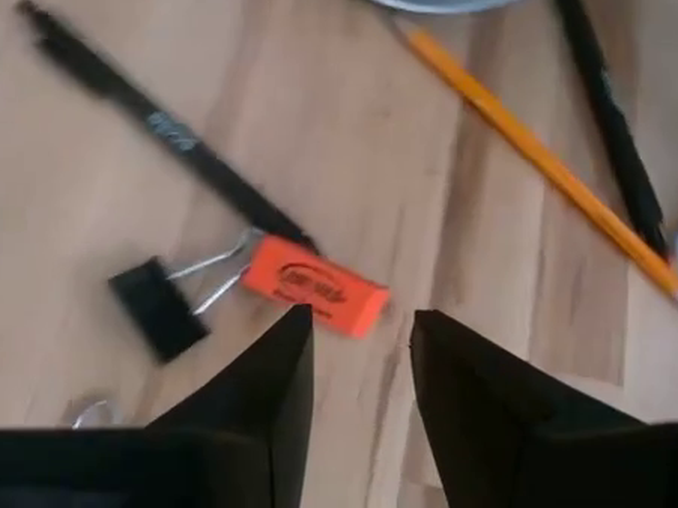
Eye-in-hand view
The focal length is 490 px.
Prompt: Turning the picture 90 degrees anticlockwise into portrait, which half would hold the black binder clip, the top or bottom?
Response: Bottom

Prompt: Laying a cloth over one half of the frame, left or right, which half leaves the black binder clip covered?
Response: Left

